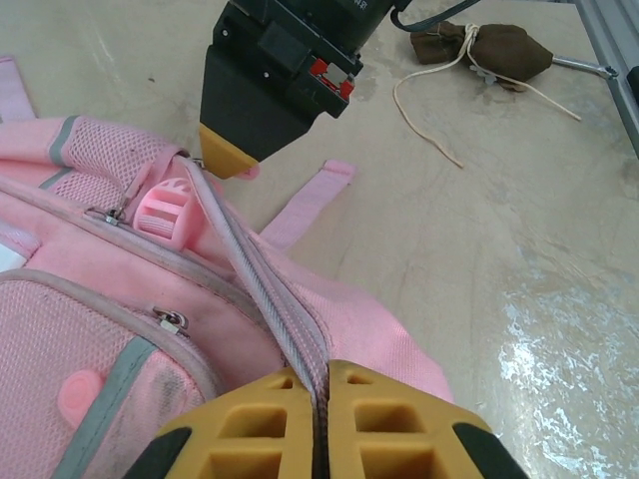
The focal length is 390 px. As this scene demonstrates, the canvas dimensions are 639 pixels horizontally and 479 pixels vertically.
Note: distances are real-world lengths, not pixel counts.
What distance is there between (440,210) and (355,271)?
0.086m

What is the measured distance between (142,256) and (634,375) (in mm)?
280

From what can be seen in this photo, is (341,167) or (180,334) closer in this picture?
(180,334)

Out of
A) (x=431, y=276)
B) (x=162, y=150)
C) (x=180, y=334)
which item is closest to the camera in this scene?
(x=180, y=334)

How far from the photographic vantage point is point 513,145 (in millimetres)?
337

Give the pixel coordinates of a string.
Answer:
(470, 38)

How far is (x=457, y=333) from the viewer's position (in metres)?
0.246

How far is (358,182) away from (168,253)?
0.182 metres

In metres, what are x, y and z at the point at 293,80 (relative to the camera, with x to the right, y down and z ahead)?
(-0.009, -0.065, 0.160)

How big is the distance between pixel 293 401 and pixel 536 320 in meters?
0.231

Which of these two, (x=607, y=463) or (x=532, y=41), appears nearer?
(x=607, y=463)

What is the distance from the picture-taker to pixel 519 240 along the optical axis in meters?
0.283

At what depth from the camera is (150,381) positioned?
14.5cm

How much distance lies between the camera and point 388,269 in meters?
0.271

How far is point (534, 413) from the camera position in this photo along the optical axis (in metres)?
0.219

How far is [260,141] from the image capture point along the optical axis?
0.186 m

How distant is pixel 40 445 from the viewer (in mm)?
142

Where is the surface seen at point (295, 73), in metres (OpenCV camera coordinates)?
(-0.008, -0.067, 0.156)
